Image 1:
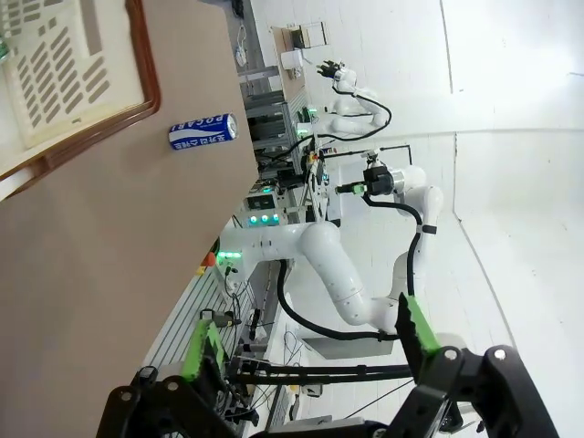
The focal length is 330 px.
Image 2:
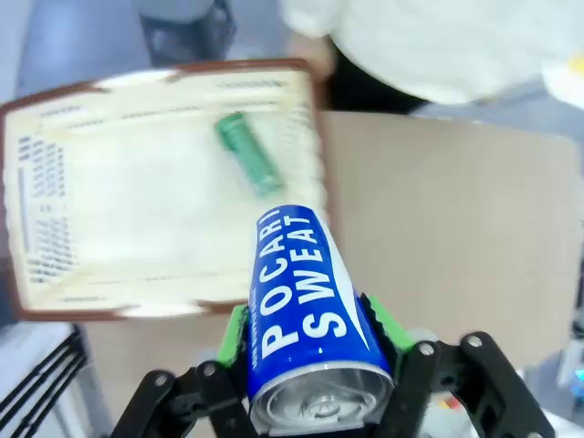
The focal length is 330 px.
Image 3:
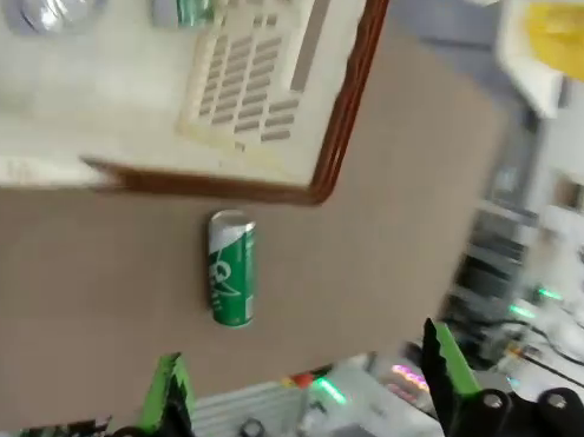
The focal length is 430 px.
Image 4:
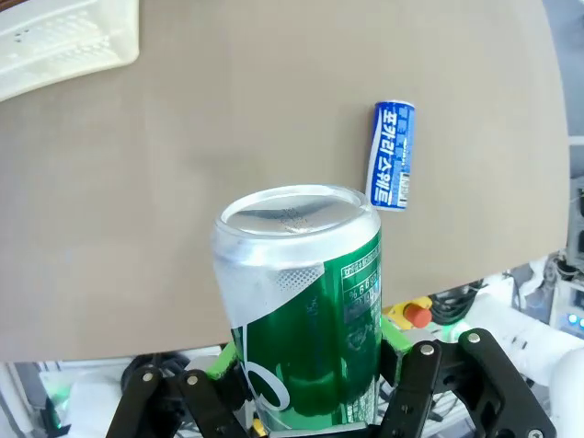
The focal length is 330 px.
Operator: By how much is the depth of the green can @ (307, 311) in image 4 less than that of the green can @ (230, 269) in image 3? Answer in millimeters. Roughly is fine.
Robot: 371 mm.
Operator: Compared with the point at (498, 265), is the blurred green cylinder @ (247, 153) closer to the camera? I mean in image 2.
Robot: Yes.
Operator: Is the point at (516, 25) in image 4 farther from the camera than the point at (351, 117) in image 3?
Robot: Yes.
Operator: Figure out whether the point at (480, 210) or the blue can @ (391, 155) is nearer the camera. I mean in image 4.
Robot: The blue can @ (391, 155).
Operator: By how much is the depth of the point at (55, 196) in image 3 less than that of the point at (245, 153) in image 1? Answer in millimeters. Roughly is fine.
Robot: 679 mm.
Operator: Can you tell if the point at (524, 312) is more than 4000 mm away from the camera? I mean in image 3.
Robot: No.
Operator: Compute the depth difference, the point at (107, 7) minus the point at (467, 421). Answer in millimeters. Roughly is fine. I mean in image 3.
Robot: 232 mm.
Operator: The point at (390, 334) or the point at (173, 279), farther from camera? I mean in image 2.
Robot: The point at (173, 279).
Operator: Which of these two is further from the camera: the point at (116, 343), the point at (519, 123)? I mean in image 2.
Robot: The point at (519, 123).
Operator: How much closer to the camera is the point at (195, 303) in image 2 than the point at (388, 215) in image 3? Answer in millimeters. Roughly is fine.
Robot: 393 mm.
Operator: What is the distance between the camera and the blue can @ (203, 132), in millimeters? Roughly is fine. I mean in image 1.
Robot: 590 mm.
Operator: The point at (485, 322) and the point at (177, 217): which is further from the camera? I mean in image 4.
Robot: The point at (485, 322).
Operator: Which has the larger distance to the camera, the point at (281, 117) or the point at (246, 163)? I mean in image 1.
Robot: The point at (281, 117).
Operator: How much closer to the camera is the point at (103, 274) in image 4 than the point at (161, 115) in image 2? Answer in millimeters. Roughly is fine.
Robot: 83 mm.
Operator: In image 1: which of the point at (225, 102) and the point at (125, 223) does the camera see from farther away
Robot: The point at (225, 102).
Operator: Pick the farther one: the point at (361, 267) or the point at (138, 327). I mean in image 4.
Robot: The point at (138, 327).
